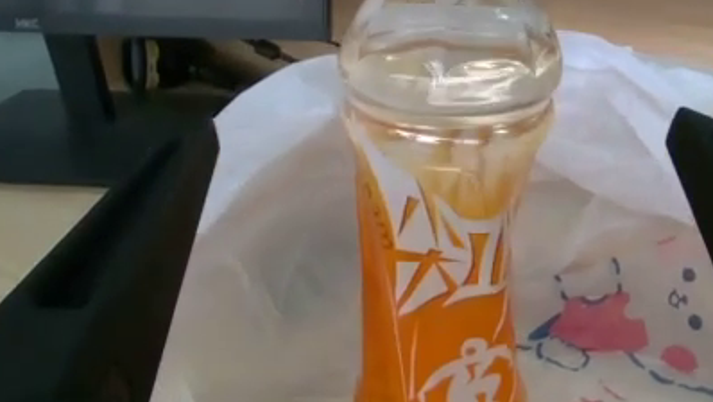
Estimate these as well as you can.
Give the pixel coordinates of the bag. (676,298)
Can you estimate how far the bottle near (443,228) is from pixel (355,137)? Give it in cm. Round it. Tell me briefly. Straight line: 3 cm.
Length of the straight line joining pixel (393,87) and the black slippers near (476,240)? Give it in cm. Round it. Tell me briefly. I can't tell, because I don't see any black slippers.
